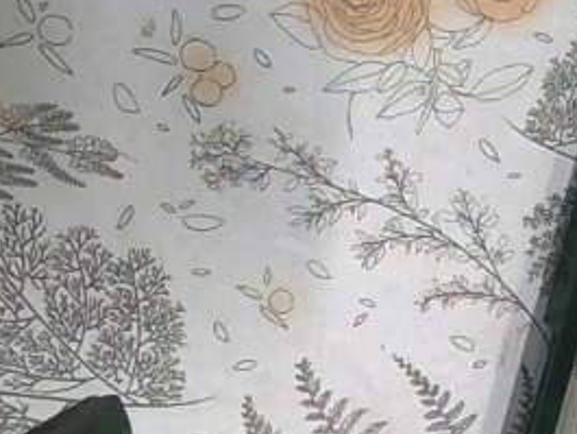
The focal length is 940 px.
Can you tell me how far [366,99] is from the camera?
0.890 feet

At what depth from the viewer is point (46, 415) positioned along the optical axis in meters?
0.266

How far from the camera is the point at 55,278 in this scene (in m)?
0.262

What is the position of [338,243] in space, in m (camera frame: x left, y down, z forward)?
(-0.015, 0.008, 0.275)

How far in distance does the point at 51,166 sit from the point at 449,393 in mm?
134

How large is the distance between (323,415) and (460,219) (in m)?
0.072

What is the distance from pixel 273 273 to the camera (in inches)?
10.71

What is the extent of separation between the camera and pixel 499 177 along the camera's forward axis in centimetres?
28.1

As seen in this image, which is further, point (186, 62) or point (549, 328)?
point (549, 328)

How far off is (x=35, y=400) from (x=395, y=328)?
10.4cm

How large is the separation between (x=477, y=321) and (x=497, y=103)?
66mm

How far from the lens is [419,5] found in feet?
0.889

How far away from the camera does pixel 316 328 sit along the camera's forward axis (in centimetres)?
27.6

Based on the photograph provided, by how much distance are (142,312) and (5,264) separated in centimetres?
3.8

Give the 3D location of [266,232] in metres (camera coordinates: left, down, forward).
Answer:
(0.005, 0.005, 0.270)

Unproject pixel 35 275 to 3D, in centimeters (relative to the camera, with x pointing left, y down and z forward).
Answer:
(6.7, 1.6, 26.1)

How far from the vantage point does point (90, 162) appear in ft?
0.854

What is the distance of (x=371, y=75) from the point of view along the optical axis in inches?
10.67

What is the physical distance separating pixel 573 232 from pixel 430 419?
0.241 ft
